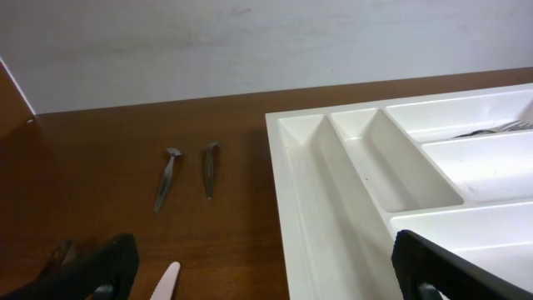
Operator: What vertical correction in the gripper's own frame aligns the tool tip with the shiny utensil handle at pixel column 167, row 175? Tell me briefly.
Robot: It's 13.4cm down in the gripper's frame.
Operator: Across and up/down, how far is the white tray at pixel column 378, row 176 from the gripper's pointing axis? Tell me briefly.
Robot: Move 14.7cm to the right and 11.6cm down.
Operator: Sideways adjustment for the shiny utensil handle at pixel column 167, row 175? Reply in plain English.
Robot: For the shiny utensil handle at pixel column 167, row 175: 14.6cm to the left.
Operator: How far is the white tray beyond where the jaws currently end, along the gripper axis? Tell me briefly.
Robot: Estimated 23.7cm.
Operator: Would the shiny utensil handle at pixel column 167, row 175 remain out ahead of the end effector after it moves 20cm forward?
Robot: Yep
